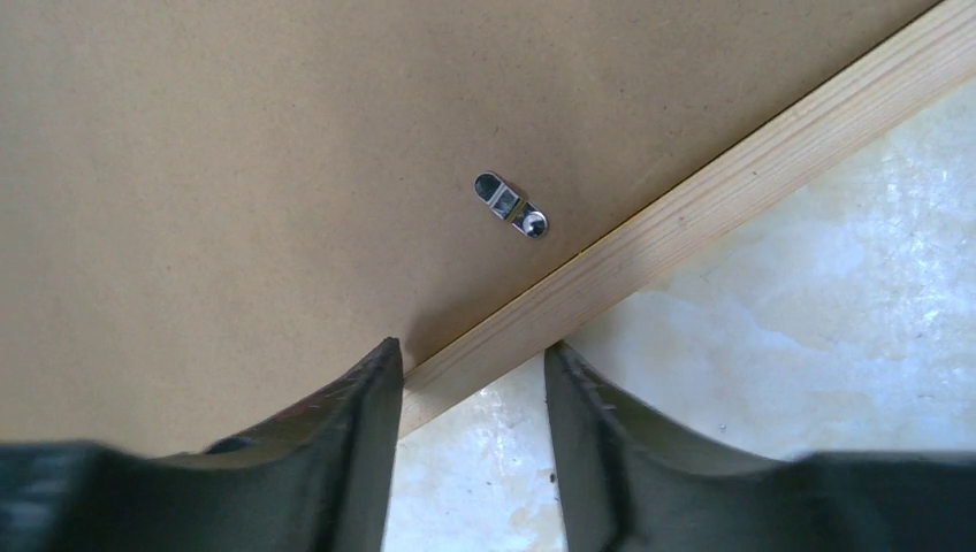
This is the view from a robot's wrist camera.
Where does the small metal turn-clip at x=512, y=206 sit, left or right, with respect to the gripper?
Right.
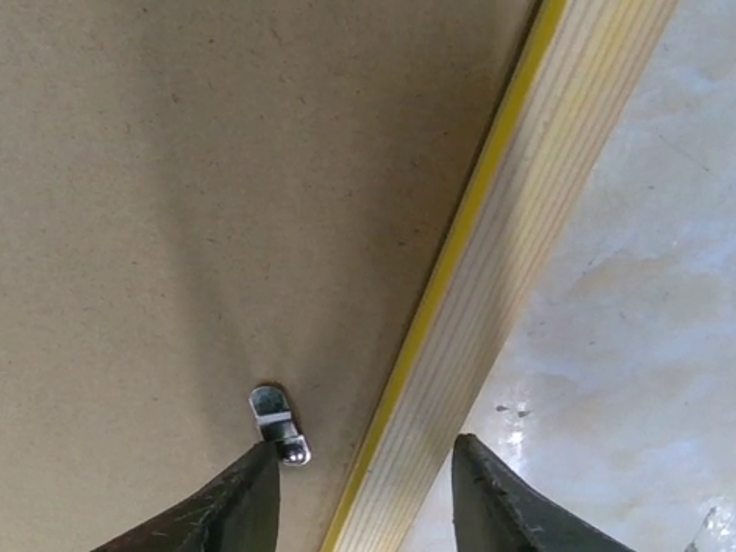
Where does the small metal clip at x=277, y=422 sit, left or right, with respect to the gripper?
Left.
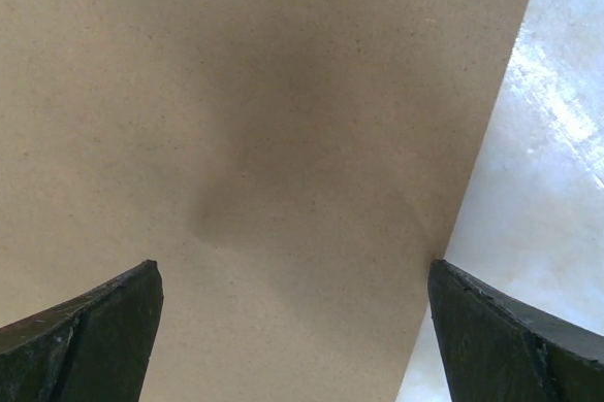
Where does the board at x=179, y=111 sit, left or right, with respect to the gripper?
Left.
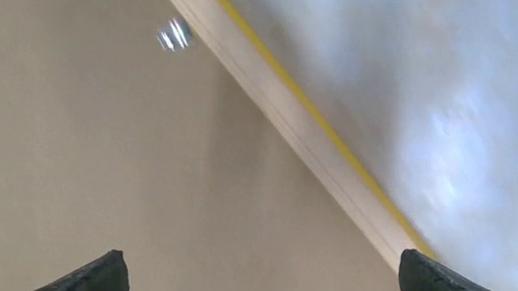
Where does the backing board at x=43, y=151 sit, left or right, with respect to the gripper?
Left.
